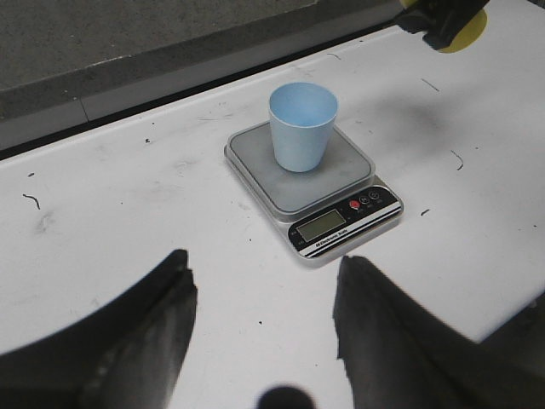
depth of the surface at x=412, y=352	0.08 m.
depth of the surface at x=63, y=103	0.54 m.
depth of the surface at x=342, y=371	0.38 m.
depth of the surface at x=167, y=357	0.09 m.
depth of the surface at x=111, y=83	0.55 m.
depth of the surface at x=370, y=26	0.77 m.
